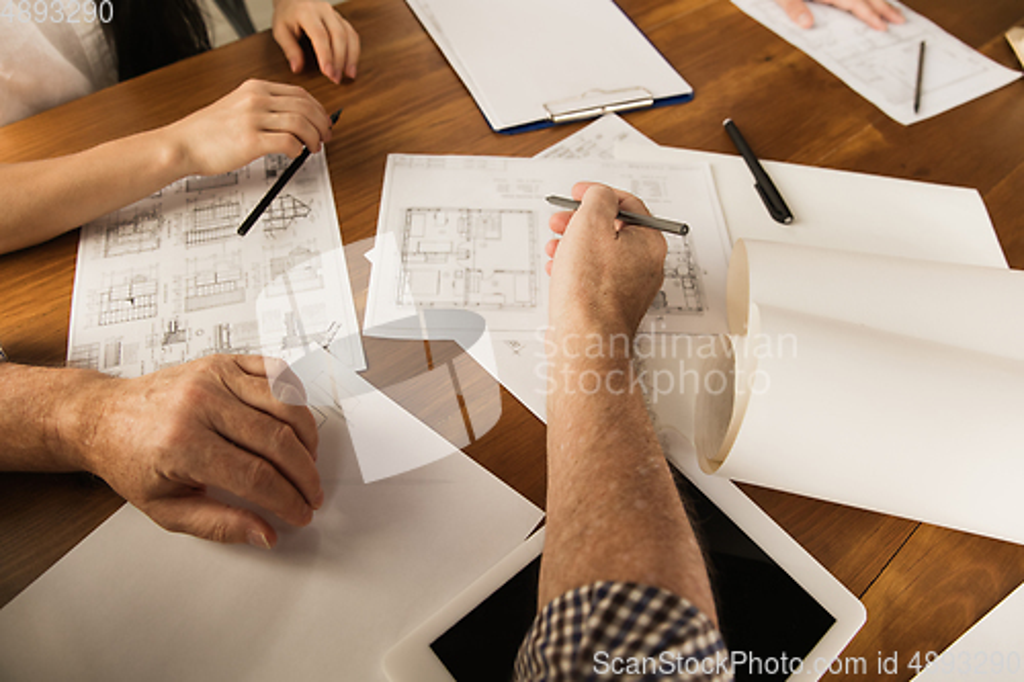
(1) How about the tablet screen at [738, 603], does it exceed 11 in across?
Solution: no
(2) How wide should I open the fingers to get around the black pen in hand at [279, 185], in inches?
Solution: 0.3
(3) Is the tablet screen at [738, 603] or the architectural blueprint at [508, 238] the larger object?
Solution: architectural blueprint
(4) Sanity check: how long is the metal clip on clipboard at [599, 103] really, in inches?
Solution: 3.8
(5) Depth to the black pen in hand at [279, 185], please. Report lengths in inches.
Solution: 21.3
